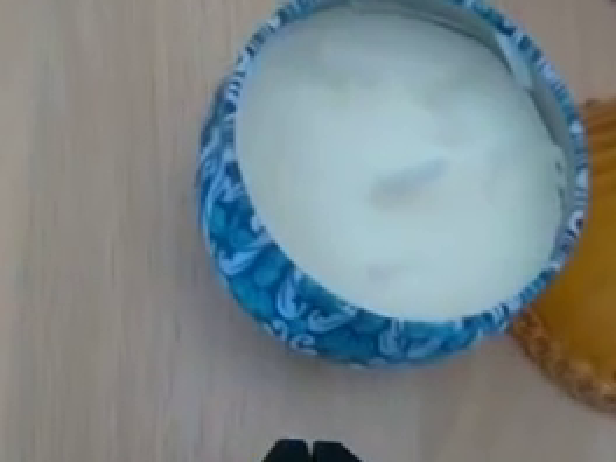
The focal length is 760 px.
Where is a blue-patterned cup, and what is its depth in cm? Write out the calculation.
Pixel: (327, 327)
Opposite edges: (253, 316), (521, 31)
Size in pixels = sqrt((521 - 253)^2 + (316 - 31)^2) = 391 px
Actual size: about 6.3 cm
Depth = focal length * actual size / size in pixels = 760 * 6.3 / 391 = 12.2 cm
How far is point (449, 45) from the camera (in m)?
0.12
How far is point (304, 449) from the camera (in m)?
0.10
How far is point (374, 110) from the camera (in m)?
0.12
